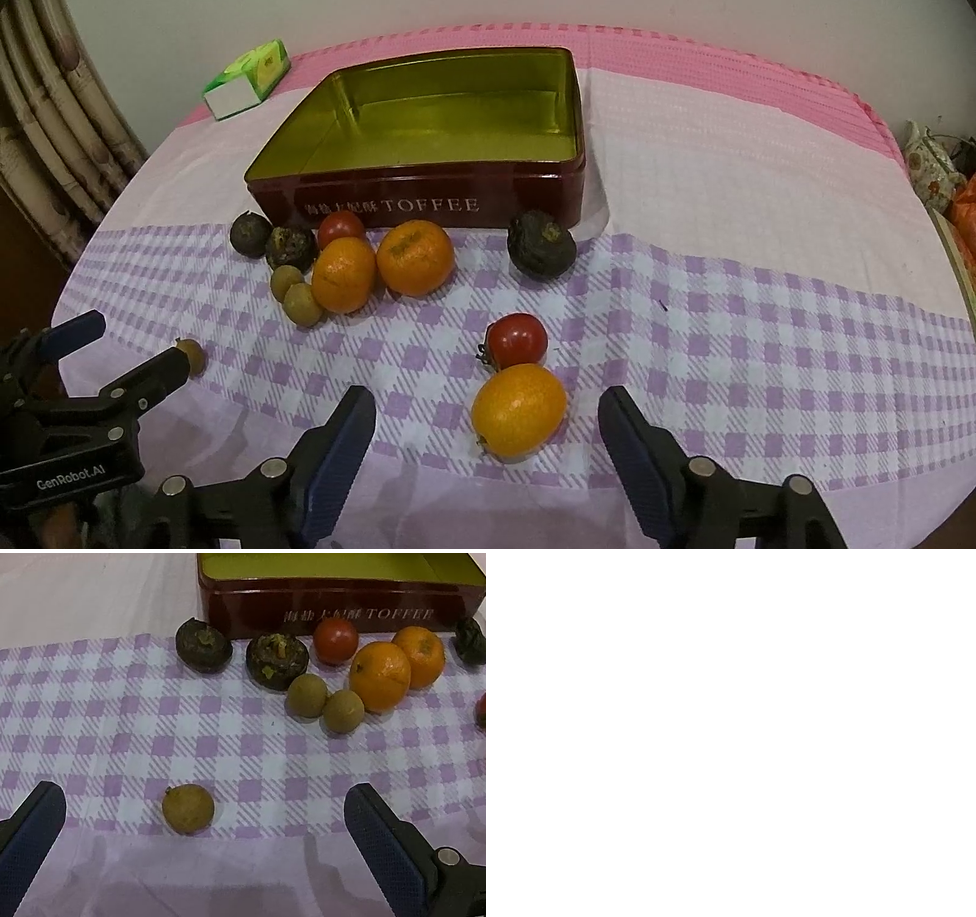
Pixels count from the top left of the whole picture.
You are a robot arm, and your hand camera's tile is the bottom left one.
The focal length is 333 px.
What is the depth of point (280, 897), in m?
0.14
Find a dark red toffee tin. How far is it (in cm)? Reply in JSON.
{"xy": [338, 616], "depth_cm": 20.8}
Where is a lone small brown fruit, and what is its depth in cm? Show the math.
Location: (188, 808)
Edge pixels: (162, 816), (215, 803)
Span in pixels = sqrt((215 - 162)^2 + (816 - 803)^2) = 55 px
Actual span: about 2.7 cm
Depth = focal length * actual span / span in pixels = 333 * 2.7 / 55 = 16.3 cm
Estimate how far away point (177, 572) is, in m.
0.28
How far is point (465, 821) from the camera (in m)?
0.14
